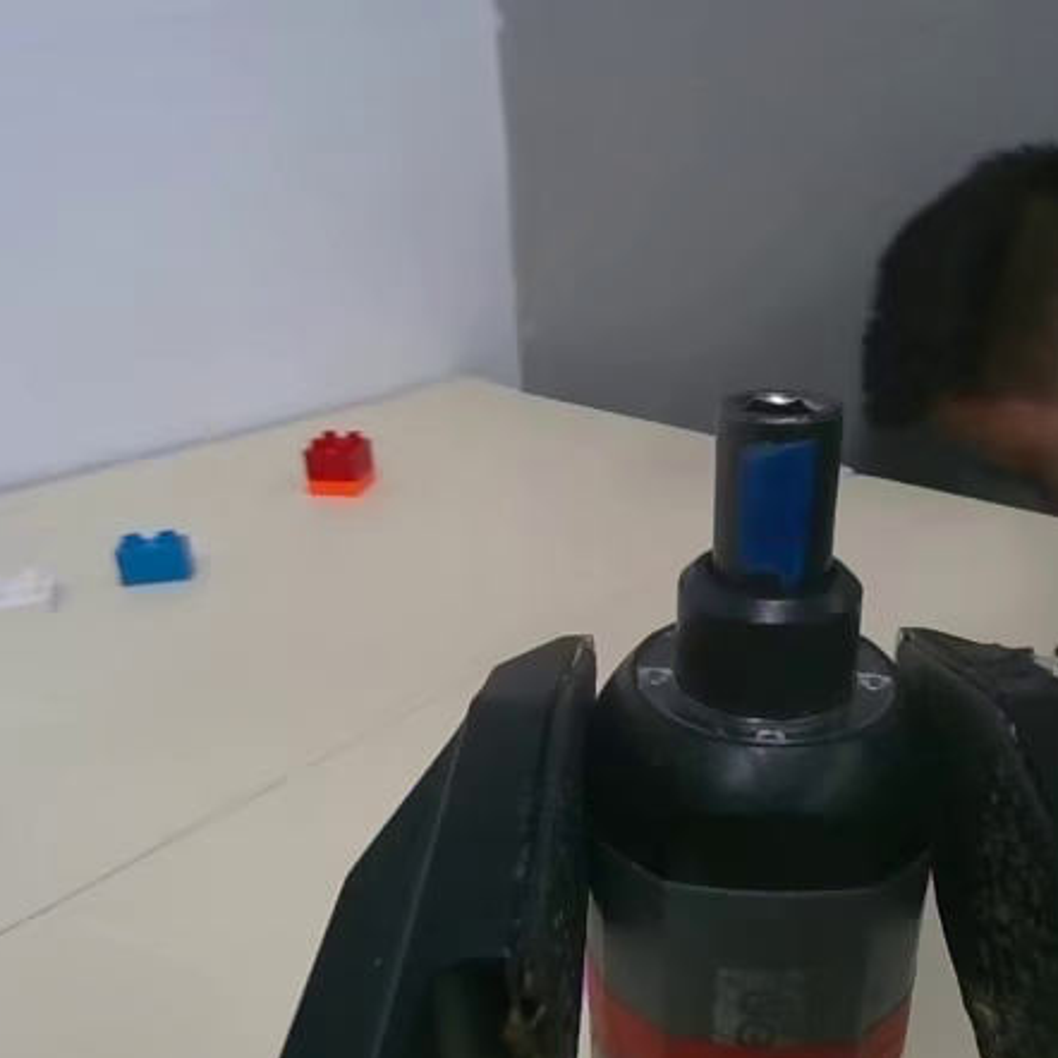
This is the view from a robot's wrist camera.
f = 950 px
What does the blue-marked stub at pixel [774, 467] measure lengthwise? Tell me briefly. around 1.1 cm
